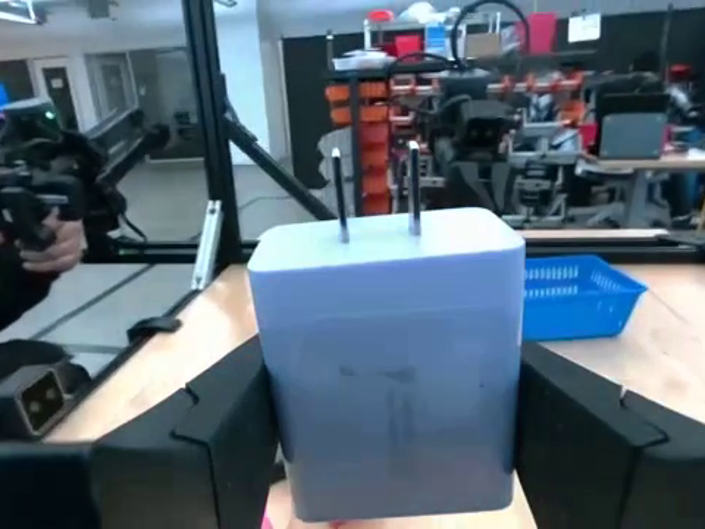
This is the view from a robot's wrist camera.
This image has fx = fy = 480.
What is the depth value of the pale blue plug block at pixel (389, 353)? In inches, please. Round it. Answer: roughly 3 inches
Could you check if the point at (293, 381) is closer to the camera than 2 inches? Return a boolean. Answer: false
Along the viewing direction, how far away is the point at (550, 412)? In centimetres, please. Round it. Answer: roughly 8 centimetres
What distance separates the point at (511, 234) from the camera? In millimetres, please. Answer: roughly 82 millimetres
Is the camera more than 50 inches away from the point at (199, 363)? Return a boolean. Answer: false
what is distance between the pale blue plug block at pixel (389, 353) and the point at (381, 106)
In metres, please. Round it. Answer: roughly 2.95 metres
